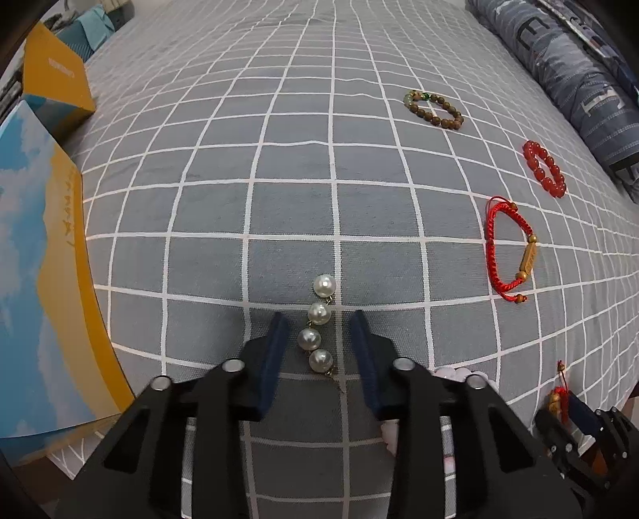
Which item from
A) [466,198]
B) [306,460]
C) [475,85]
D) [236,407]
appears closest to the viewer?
[236,407]

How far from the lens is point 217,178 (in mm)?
142

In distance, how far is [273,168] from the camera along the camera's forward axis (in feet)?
0.477

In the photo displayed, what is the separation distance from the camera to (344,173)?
0.146 m

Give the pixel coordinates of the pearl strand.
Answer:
(319, 312)

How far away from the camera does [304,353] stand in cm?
11.4

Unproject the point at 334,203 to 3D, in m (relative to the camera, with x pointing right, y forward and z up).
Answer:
(0.010, 0.138, 0.034)

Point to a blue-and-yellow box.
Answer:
[40, 255]

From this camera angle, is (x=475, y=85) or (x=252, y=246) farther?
(x=475, y=85)

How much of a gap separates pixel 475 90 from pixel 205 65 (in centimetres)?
36.5

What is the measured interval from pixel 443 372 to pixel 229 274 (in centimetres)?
12.5

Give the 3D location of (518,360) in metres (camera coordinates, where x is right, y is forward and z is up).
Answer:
(0.132, 0.111, -0.065)

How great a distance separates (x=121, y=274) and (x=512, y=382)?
0.262m

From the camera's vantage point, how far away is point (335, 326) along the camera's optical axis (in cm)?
11.9

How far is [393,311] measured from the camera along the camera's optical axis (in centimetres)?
12.1

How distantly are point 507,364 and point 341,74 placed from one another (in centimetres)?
29.1

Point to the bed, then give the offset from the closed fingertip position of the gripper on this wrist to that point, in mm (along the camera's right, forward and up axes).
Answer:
(279,168), offset (-24, 15, 94)

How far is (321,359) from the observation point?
0.365ft

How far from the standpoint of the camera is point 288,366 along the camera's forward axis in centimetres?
11.2

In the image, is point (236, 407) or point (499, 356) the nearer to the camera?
point (236, 407)
